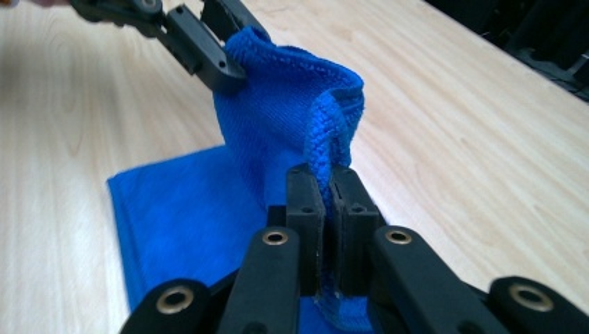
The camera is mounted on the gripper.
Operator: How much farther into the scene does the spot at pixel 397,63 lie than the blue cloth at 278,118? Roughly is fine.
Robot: 221 mm
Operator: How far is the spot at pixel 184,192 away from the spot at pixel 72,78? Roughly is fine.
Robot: 166 mm
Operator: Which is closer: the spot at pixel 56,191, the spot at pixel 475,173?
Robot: the spot at pixel 56,191
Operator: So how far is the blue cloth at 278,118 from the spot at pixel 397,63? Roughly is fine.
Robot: 271 mm
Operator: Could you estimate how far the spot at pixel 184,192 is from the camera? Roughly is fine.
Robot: 199 mm
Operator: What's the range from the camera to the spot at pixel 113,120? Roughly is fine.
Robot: 238 mm
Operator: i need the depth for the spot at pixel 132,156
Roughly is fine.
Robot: 218 mm
